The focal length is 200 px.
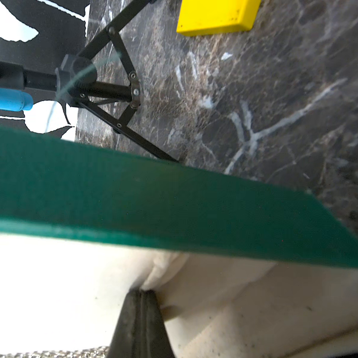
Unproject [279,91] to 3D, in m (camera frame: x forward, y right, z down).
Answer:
(0.133, 0.056, -0.047)

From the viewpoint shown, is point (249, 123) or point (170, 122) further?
point (170, 122)

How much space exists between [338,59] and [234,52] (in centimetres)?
5.9

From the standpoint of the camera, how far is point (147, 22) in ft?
0.709

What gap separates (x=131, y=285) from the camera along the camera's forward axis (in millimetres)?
79

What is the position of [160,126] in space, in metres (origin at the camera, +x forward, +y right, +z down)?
(0.212, -0.021, -0.051)

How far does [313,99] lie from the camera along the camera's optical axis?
0.122 metres

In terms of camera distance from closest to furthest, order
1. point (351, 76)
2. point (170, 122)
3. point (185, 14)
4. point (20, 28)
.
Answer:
point (351, 76) < point (185, 14) < point (170, 122) < point (20, 28)

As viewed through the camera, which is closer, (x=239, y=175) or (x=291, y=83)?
(x=291, y=83)

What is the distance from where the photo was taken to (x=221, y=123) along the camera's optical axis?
0.528 feet

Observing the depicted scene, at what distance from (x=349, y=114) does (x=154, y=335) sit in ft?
0.409

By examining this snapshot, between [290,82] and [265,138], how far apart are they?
0.030 meters

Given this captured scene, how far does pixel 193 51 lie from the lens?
0.176 metres

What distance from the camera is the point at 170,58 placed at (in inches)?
7.71

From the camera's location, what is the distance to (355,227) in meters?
0.114

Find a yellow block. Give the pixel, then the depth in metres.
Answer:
(217, 15), 0.142 metres

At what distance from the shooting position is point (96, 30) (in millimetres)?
310

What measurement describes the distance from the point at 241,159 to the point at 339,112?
53mm
